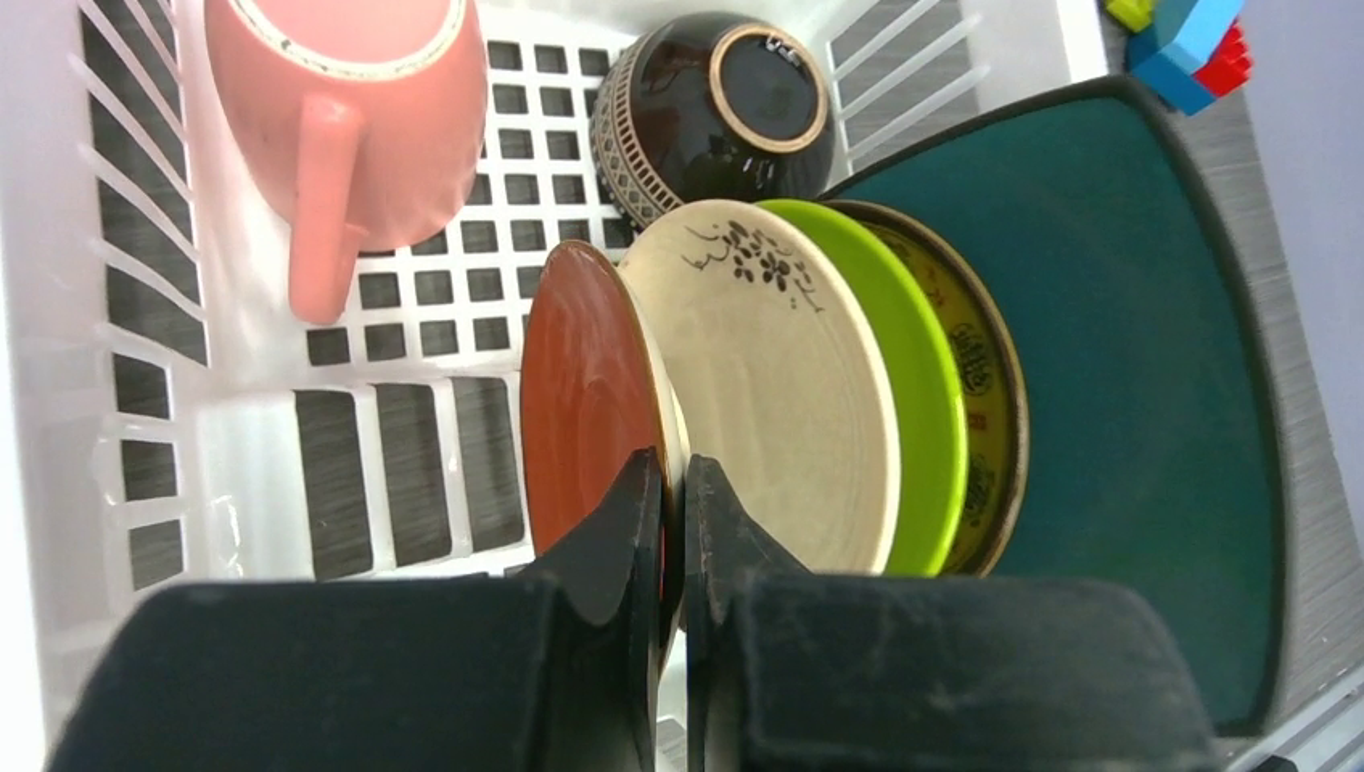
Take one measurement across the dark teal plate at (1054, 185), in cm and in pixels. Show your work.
Actual span: about 17.6 cm
Opposite edges: (982, 117), (1260, 729)
Span in the image = sqrt((1260 - 982)^2 + (729 - 117)^2) = 672 px
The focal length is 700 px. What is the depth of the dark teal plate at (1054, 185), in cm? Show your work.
Depth = focal length * actual span / span in the image = 700 * 17.6 / 672 = 18.3 cm
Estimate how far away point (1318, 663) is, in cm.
49.0
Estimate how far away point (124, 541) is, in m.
0.152
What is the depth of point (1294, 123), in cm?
53.1
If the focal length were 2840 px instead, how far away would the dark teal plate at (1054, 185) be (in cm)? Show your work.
Depth = focal length * actual span / span in the image = 2840 * 17.6 / 672 = 74.4 cm
